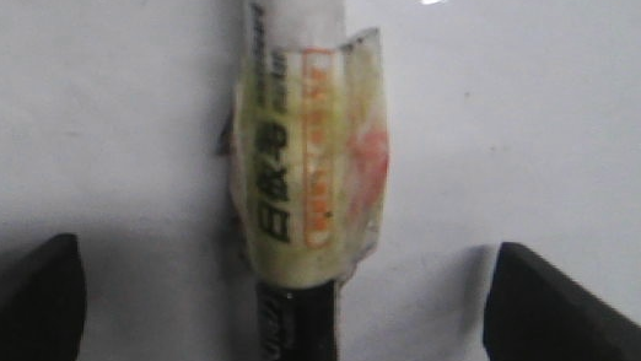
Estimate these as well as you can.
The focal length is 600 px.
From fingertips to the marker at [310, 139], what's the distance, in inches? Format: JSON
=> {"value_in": 1.5}
